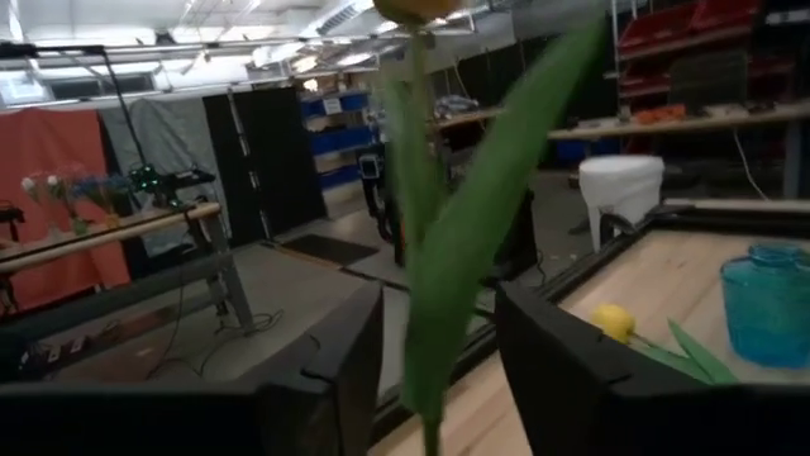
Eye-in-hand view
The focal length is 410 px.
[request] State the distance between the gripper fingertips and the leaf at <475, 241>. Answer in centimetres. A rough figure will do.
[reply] 3
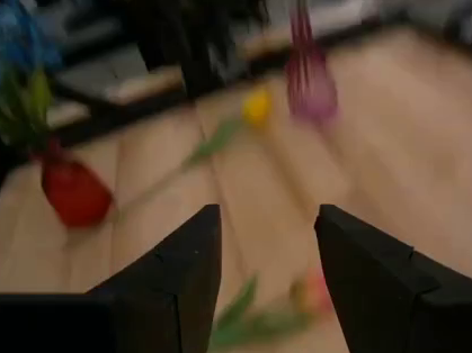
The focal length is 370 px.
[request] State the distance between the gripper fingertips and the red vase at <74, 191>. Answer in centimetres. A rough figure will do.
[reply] 37
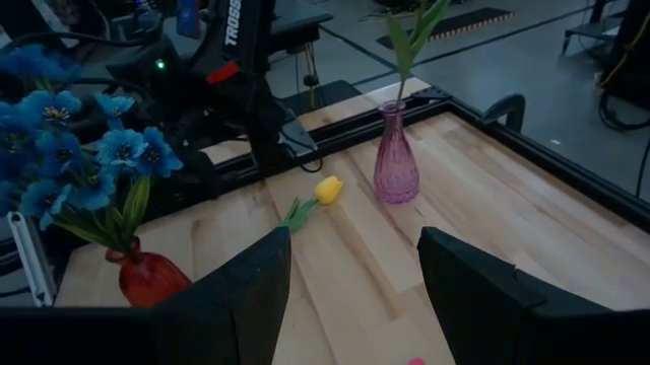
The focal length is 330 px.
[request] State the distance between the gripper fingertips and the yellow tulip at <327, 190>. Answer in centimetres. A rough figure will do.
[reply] 39
